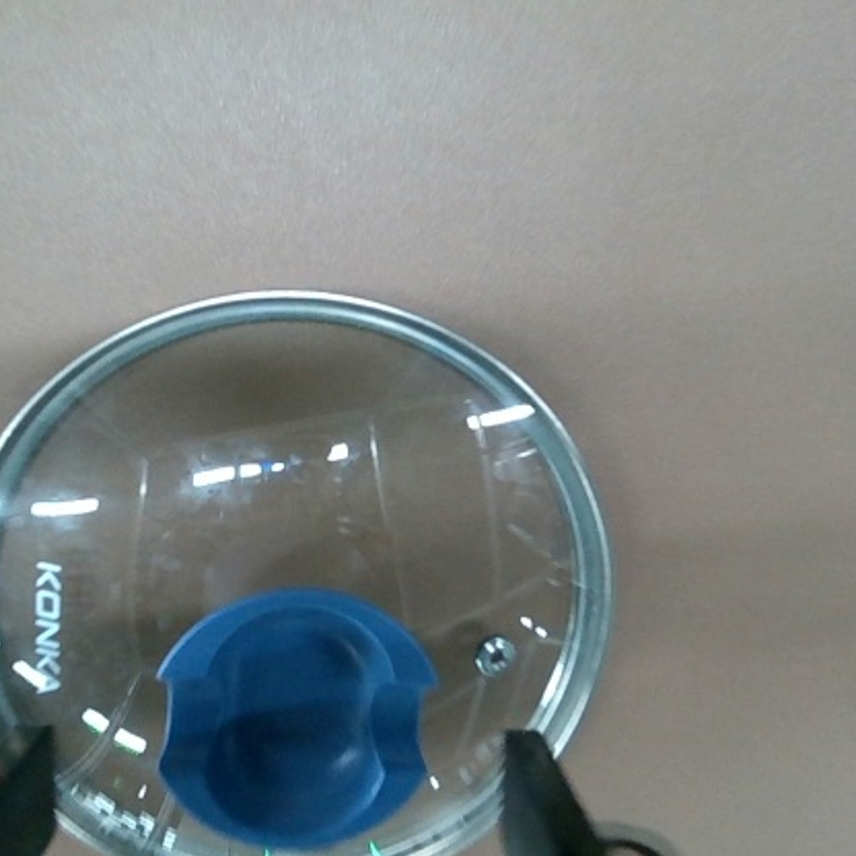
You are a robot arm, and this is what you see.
Query: Please work out how wide the blue knob is. Reply in plain English.
Result: A gripper closing on the blue knob needs an opening of about 59 mm.
Query: How far away does the blue knob sit from the point where this was shot? Reply in plain English.
Result: The blue knob appears at a camera distance of 189 mm.
